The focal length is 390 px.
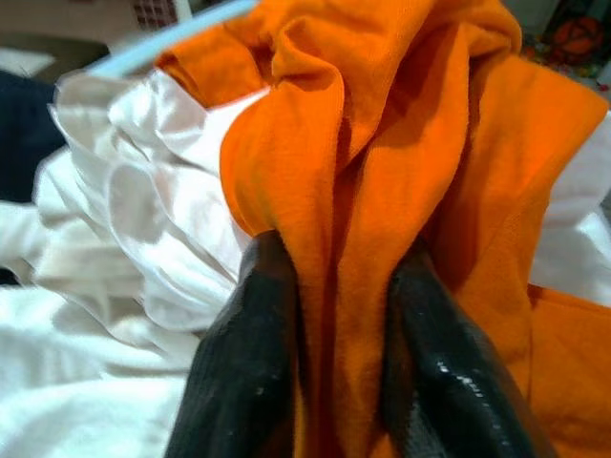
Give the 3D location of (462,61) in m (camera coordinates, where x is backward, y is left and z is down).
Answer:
(-0.097, -0.038, -0.042)

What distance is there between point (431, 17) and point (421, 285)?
0.238 ft

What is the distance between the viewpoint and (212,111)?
183 mm

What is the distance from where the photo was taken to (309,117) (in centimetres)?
9.1

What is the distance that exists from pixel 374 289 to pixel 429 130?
4.3 cm

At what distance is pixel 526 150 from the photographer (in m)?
0.097

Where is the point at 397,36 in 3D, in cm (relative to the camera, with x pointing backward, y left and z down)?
(-8.9, -2.0, -4.4)

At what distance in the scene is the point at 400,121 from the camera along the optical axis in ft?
0.313

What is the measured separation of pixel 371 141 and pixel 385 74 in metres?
0.015

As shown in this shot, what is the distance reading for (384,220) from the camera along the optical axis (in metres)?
0.076

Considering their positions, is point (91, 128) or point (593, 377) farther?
point (91, 128)

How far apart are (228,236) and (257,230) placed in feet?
0.102

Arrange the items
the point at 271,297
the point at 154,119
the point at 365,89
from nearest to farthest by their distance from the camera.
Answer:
the point at 271,297 → the point at 365,89 → the point at 154,119

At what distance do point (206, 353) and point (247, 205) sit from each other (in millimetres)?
48

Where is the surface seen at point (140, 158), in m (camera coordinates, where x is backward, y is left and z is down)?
(-0.163, 0.071, -0.029)

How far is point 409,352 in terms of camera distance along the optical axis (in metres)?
0.063

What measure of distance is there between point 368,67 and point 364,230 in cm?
4.1

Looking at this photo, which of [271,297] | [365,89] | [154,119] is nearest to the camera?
[271,297]

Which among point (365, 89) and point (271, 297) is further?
point (365, 89)

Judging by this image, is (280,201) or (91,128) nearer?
(280,201)

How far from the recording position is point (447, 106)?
0.093m

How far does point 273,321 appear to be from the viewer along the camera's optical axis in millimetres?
63

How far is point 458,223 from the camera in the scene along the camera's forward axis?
95mm
